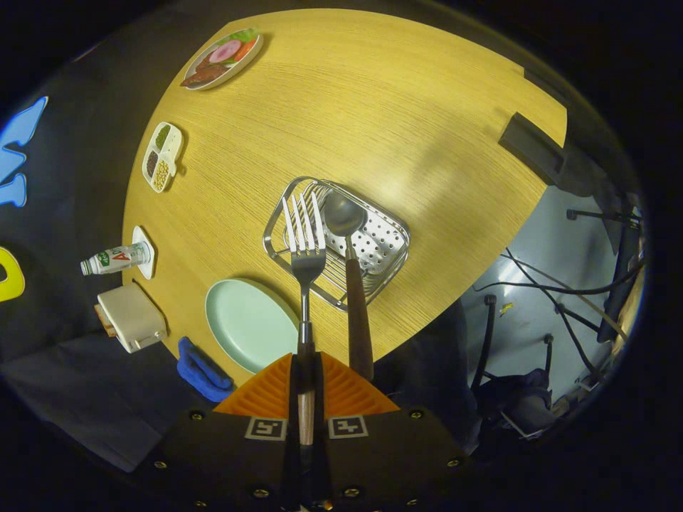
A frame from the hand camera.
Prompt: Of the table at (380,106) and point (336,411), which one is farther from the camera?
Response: The table at (380,106).

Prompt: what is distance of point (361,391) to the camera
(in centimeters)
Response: That's 9.1 centimeters.

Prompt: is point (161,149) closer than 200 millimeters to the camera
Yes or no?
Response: no

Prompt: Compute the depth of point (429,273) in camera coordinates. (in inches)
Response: Looks like 9.2 inches.

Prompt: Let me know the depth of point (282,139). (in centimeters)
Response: It's 25.9 centimeters away.

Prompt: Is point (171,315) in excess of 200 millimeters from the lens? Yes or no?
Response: yes

